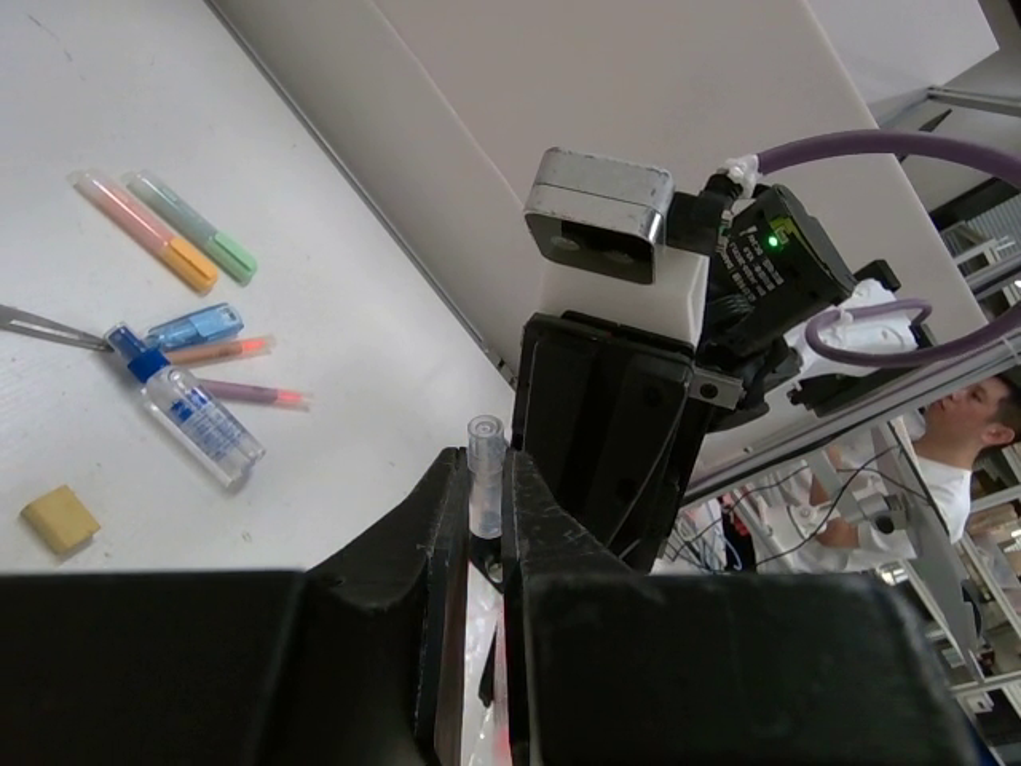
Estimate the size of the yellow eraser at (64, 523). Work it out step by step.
Actual size ≈ 3.2 cm
Edge pixels: (41, 497), (80, 541)
Apparent size = √((80 − 41)² + (541 − 497)²) = 59 px
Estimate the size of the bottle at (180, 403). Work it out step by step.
Actual size ≈ 13.0 cm
Edge pixels: (110, 332), (248, 471)
Apparent size = √((248 − 110)² + (471 − 332)²) = 196 px
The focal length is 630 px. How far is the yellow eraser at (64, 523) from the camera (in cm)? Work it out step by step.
Distance = focal length × actual size / apparent size = 630 × 3.2 / 59 = 34.2 cm
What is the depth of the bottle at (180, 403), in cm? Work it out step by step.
Distance = focal length × actual size / apparent size = 630 × 13.0 / 196 = 41.8 cm
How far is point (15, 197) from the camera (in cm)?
42.5
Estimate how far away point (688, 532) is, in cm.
116.0
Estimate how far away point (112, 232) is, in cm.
47.4
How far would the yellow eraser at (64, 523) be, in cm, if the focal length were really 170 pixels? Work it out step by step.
Distance = focal length × actual size / apparent size = 170 × 3.2 / 59 = 9.2 cm
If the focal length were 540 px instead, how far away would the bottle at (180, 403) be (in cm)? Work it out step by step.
Distance = focal length × actual size / apparent size = 540 × 13.0 / 196 = 35.8 cm
